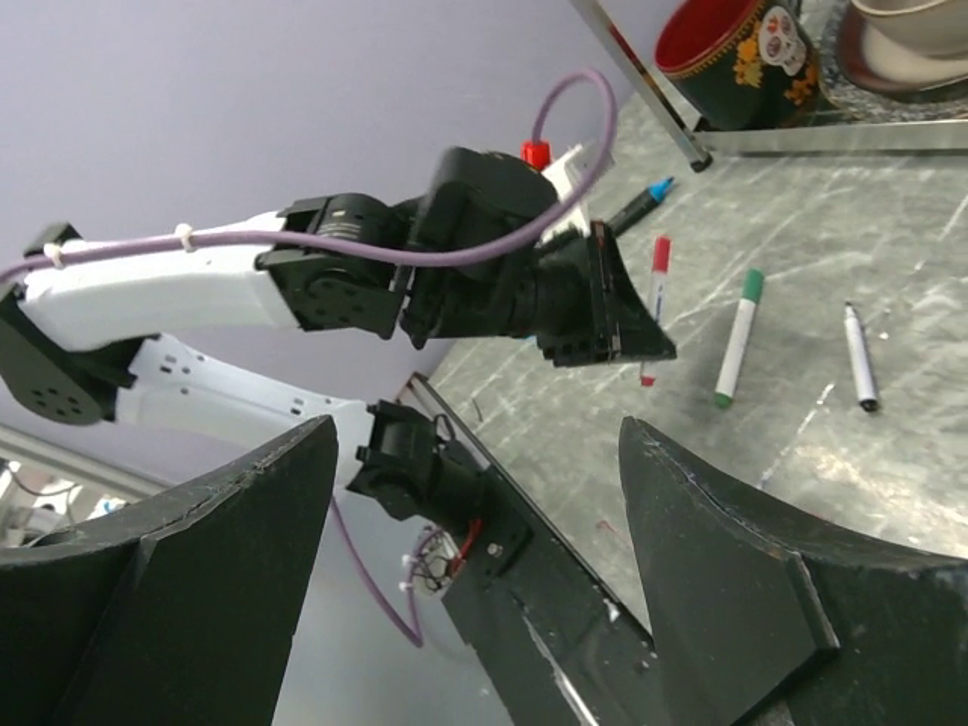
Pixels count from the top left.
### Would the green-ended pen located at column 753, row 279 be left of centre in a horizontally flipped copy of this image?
Yes.

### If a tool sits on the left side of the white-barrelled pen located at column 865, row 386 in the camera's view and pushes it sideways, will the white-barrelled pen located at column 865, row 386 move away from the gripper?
Yes.

